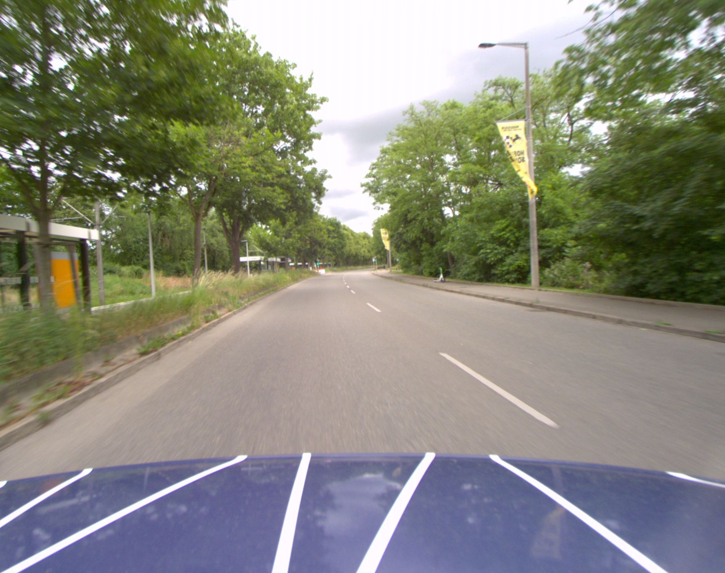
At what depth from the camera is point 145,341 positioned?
6.64 meters

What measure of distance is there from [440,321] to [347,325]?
2698mm

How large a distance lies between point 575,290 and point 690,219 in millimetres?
7611

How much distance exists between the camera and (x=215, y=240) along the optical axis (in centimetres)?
5875

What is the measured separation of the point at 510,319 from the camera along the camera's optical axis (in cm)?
1128

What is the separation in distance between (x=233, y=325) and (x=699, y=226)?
13076 millimetres

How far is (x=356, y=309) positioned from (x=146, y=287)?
29348 mm

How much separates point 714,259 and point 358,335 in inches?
339

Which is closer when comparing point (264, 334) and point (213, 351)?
point (213, 351)

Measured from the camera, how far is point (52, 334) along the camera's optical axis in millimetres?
4565

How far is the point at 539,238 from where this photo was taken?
2041 cm

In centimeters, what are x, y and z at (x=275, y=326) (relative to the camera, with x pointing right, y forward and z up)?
(-263, 1050, -118)

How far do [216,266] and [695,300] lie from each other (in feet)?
202

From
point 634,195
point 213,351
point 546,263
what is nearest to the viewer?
point 213,351

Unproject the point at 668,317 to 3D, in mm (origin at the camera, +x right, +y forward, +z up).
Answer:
(7083, 9937, -700)

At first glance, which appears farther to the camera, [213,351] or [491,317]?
[491,317]

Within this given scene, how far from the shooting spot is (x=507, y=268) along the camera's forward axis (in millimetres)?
20502

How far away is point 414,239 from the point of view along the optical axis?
108 feet

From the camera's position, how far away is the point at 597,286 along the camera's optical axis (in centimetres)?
1677

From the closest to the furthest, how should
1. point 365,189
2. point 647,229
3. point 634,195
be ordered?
point 647,229, point 634,195, point 365,189

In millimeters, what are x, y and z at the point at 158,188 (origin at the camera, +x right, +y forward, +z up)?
(-3852, 6290, 1839)

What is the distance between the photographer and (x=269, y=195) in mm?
15362
